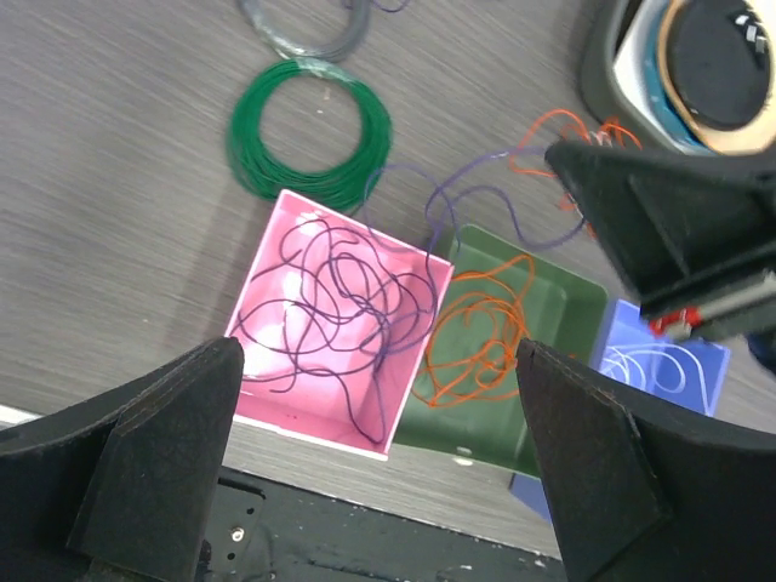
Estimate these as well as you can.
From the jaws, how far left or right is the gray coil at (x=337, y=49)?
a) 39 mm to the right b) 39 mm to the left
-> b)
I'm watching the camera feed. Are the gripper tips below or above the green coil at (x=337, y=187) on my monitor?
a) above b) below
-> b)
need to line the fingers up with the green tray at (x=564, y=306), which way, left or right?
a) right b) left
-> a)
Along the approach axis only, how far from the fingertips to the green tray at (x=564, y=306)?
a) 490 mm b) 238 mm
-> b)
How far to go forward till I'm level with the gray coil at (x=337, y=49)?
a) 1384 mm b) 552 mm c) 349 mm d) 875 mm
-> c)
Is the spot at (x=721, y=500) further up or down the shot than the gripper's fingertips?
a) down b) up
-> a)
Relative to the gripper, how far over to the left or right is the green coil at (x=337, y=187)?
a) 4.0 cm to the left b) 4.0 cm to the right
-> a)
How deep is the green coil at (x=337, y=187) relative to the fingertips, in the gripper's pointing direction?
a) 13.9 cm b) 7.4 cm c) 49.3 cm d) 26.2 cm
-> d)
